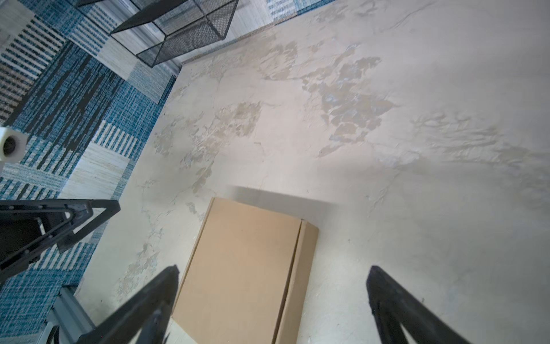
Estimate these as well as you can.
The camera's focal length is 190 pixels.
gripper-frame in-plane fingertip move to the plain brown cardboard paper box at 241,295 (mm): left: 31; down: 123
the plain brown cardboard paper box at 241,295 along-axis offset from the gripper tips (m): 0.070
